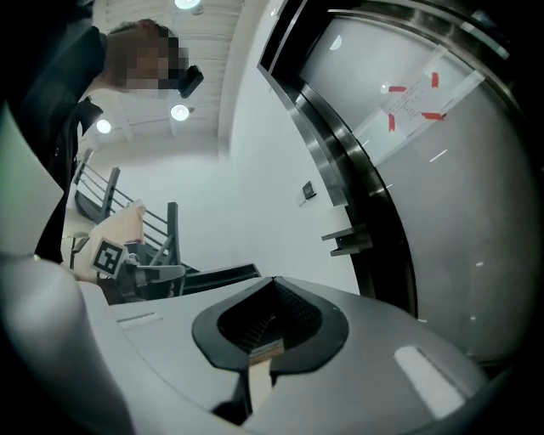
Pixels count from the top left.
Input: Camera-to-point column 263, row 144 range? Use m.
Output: 1.33
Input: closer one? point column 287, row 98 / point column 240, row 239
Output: point column 287, row 98
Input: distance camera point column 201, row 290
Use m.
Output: 1.67
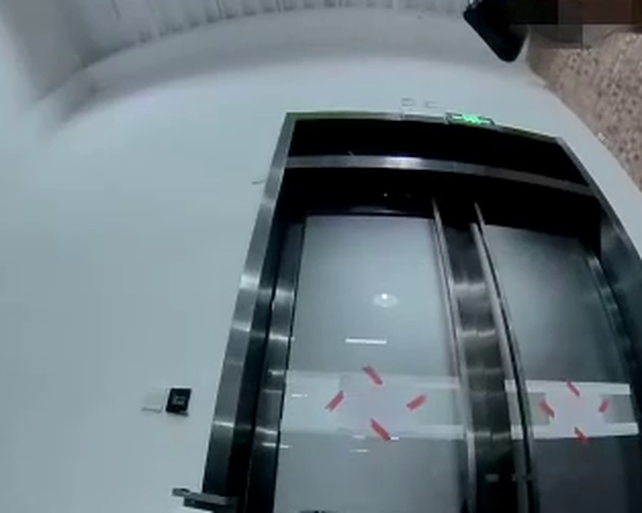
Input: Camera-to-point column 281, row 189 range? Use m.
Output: 1.59
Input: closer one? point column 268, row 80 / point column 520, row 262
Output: point column 520, row 262
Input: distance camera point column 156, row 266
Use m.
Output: 1.32
